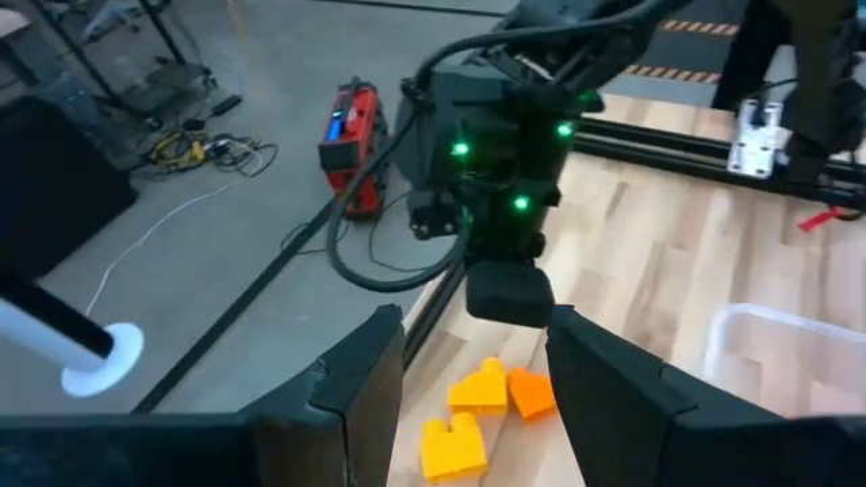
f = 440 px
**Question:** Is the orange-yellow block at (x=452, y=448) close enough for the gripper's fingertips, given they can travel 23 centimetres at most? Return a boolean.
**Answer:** False

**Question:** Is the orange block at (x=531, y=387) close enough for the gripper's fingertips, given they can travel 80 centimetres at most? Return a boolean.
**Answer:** True

